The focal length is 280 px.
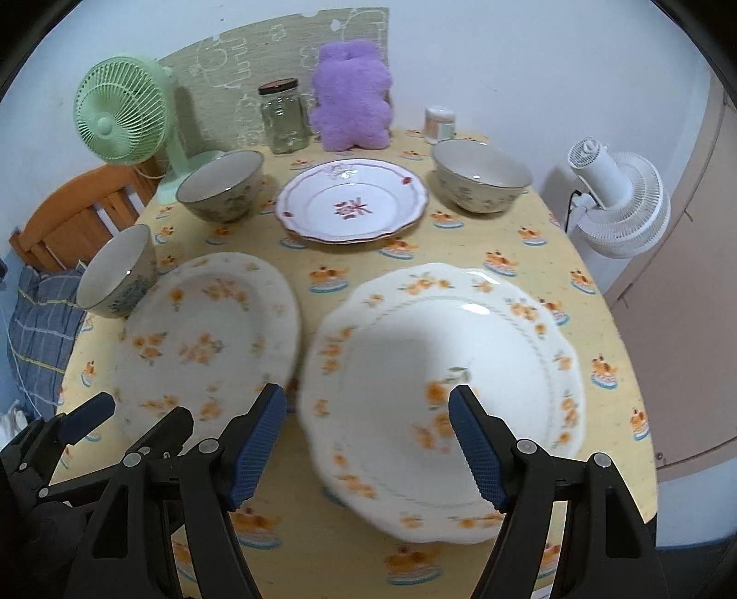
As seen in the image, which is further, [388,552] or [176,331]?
[176,331]

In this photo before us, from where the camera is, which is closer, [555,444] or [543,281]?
[555,444]

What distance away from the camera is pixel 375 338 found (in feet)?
0.73

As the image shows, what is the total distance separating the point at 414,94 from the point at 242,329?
534 mm

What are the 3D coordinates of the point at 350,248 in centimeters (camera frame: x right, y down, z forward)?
(-1.7, -7.3, 30.1)

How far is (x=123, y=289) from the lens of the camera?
0.21 m

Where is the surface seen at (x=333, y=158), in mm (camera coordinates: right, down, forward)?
(-55, -264, 423)

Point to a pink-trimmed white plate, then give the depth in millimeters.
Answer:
(350, 203), 338 millimeters

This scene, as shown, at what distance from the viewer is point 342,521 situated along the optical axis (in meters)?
0.16

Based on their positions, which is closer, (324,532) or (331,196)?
(324,532)

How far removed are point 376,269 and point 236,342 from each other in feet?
0.50

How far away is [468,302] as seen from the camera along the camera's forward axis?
0.23 metres

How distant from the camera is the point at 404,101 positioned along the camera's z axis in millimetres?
446

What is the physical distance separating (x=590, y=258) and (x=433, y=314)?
3.450 feet

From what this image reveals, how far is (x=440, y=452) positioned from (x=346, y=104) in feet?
1.59

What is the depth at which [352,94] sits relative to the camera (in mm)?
356

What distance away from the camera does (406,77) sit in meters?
0.40

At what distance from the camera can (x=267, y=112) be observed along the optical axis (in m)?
0.37
